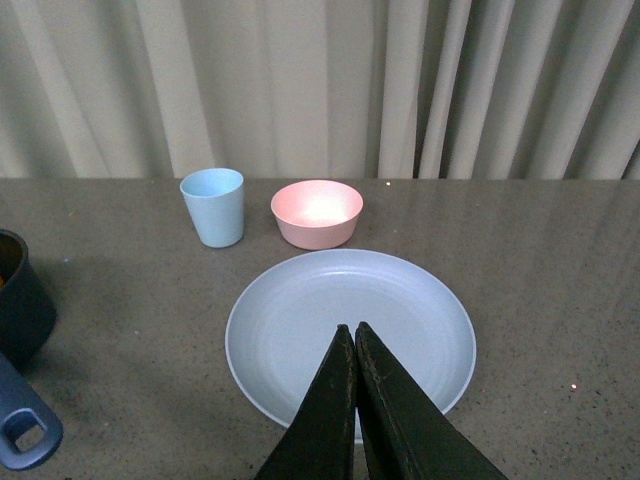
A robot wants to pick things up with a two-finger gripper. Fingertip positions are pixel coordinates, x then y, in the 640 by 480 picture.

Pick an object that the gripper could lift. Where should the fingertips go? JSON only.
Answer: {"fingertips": [[182, 220], [250, 211]]}

